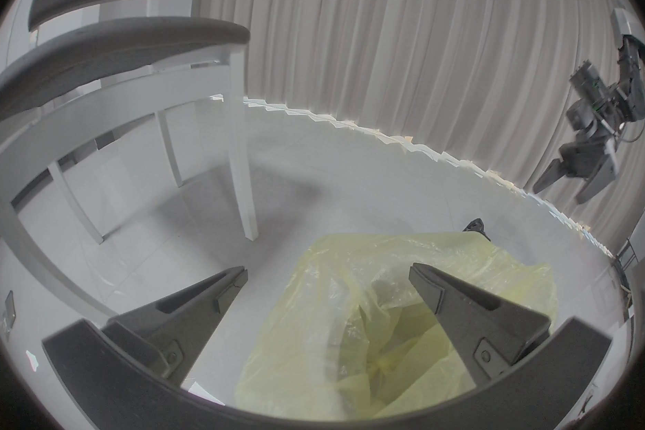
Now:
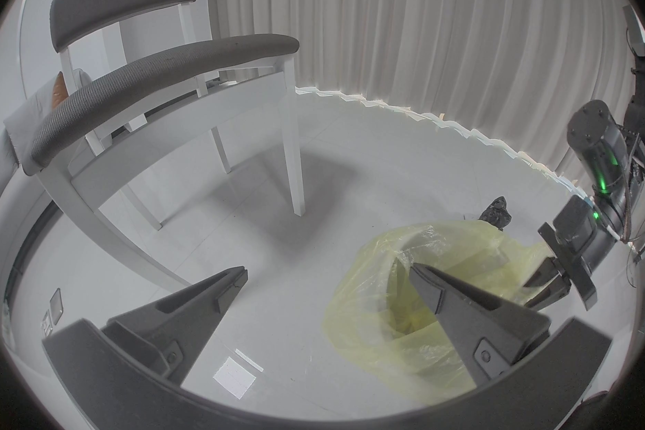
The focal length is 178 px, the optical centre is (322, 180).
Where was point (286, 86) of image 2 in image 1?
[231, 82]
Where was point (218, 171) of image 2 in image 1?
[168, 183]
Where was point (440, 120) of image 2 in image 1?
[410, 143]
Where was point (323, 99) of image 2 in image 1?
[291, 117]
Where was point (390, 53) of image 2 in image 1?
[362, 74]
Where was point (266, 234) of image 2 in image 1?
[211, 259]
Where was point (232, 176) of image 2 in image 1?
[184, 190]
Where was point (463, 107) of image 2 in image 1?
[434, 128]
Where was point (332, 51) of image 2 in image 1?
[305, 68]
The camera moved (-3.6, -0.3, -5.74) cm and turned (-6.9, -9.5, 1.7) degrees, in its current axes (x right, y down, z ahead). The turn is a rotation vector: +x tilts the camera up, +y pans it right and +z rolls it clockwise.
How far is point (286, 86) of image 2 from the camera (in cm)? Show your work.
Match in image 1: (231, 82)
Lens distortion: too large to triangulate
Estimated depth: about 27.8 cm
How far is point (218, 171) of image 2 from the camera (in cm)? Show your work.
Match in image 1: (168, 183)
Lens distortion: too large to triangulate
Estimated depth: about 66.8 cm
